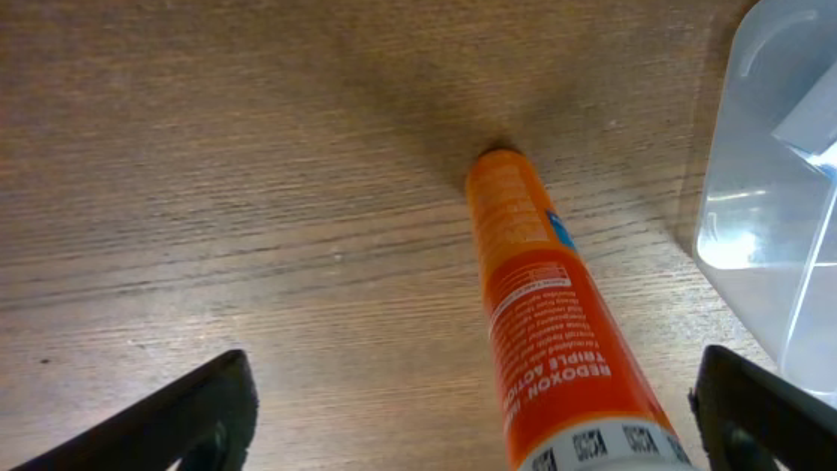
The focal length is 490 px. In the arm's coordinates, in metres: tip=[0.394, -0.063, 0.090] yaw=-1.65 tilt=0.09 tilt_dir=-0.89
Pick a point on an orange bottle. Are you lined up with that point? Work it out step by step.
Orange bottle: pixel (586, 419)
Where the gripper would land: (469, 303)
Offset right in the image ≈ 0.015 m
Offset up in the image ≈ 0.012 m, after correcting for the viewing angle (in raw pixels, the point is below the landing spot)
Image right, in the arm's axes = (cos(yaw), sin(yaw)) = (cos(-1.65), sin(-1.65)) = (-0.079, -0.997)
Image up, in the arm's axes = (-sin(yaw), cos(yaw)) = (0.997, -0.079)
Move = offset right × image right + offset up × image up = 0.015 × (-0.079, -0.997) + 0.012 × (0.997, -0.079) = (0.011, -0.016) m
Target = tip + move = (0.394, -0.063) + (0.011, -0.016) = (0.405, -0.079) m
Distance to move = √(0.011² + (-0.016)²) = 0.019 m
Lined up (within 0.02 m)? 0.019 < 0.02, so yes
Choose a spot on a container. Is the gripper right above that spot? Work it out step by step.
Container: pixel (831, 281)
Where the gripper would land: (469, 303)
Offset right in the image ≈ 0.169 m
Offset up in the image ≈ -0.049 m, after correcting for the viewing angle (in raw pixels, the point is above the landing spot)
Image right, in the arm's axes = (cos(yaw), sin(yaw)) = (cos(-1.65), sin(-1.65)) = (-0.079, -0.997)
Image up, in the arm's axes = (-sin(yaw), cos(yaw)) = (0.997, -0.079)
Move = offset right × image right + offset up × image up = 0.169 × (-0.079, -0.997) + (-0.049) × (0.997, -0.079) = (-0.062, -0.165) m
Target = tip + move = (0.394, -0.063) + (-0.062, -0.165) = (0.332, -0.228) m
Distance to move = √((-0.062)² + (-0.165)²) = 0.176 m
Lined up (within 0.02 m)? 0.176 ≥ 0.02, so no
